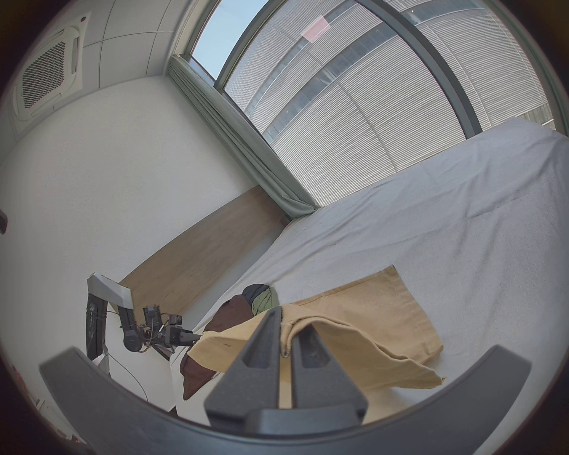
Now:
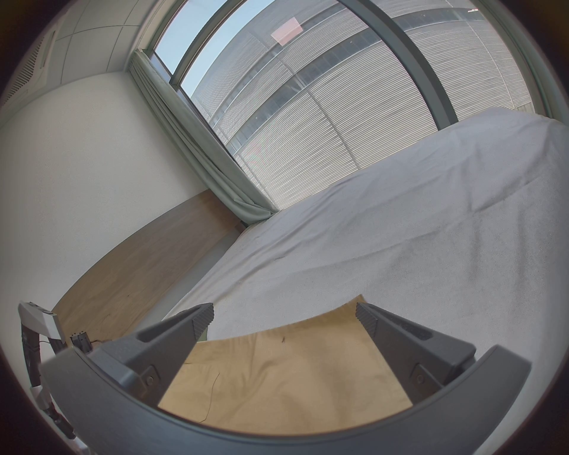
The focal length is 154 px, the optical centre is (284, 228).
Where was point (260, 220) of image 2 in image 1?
[304, 214]
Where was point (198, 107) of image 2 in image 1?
[240, 109]
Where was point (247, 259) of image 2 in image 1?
[301, 246]
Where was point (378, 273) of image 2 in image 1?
[403, 252]
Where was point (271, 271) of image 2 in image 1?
[327, 254]
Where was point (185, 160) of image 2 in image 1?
[236, 159]
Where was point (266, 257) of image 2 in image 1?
[320, 244]
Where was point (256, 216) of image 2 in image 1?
[301, 211]
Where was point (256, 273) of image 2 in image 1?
[314, 255]
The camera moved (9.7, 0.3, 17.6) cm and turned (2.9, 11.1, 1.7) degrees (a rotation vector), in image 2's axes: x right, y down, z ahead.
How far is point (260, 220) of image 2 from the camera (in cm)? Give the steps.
In image 1: (304, 214)
Lens distortion: small
Corrected for the turn = (304, 214) rotated by (-2.9, -11.1, -1.7) degrees = (274, 222)
Disparity in x = 274 - 260 = 14 px
Pixels from centre = 274 - 284 = -10 px
Depth = (focal length * move right - pixels from centre * move ahead) / disparity = (154 * 9.7 - (-10) * 17.6) / 14 = (1493.8 - (-176)) / 14 = 1669.8 / 14 = 119.3 cm
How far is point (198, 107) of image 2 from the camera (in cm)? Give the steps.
In image 1: (240, 109)
Lens distortion: too large to triangulate
Depth: about 101.2 cm
